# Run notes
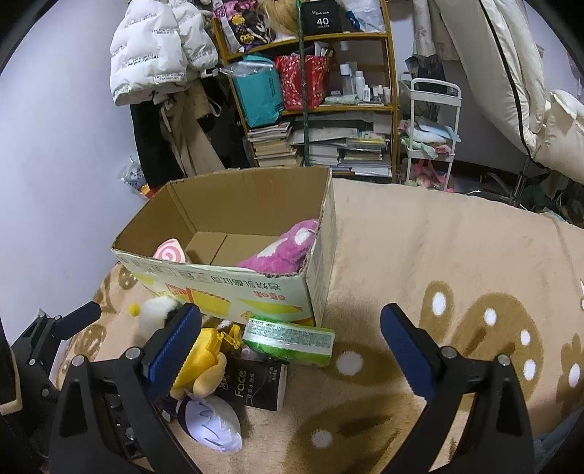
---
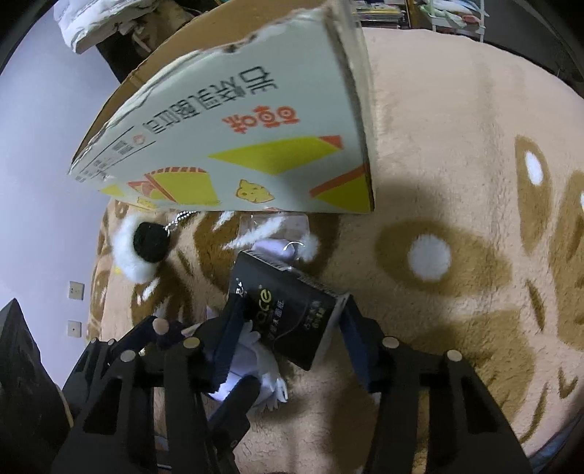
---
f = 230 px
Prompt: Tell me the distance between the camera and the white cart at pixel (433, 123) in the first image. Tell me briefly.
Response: Around 70.8 cm.

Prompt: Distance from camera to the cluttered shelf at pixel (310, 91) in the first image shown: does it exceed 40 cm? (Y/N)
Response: Y

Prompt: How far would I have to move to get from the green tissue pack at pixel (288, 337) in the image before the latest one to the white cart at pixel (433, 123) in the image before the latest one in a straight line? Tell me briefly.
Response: Roughly 98.6 cm in a straight line.

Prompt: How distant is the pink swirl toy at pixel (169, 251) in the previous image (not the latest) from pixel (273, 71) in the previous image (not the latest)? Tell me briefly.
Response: Around 82.8 cm.

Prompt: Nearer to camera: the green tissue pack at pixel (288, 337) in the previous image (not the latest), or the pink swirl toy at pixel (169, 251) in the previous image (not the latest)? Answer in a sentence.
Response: The green tissue pack is closer to the camera.

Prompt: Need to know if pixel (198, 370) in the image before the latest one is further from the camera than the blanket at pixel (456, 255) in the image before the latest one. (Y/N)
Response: N

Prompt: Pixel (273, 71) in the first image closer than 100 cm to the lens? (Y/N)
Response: Y

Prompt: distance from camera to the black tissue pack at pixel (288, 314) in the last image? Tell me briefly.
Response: Roughly 10.6 cm from the viewpoint.

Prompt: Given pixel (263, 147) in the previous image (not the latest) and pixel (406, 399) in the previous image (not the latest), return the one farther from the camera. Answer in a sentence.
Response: Pixel (263, 147) in the previous image (not the latest) is more distant.

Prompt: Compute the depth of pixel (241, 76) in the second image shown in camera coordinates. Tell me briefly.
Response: 4.6 cm or so.

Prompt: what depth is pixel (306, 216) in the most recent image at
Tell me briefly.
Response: Close to 14.3 cm.

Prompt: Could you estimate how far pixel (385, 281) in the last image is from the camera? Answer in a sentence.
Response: I'd say 11.8 cm.

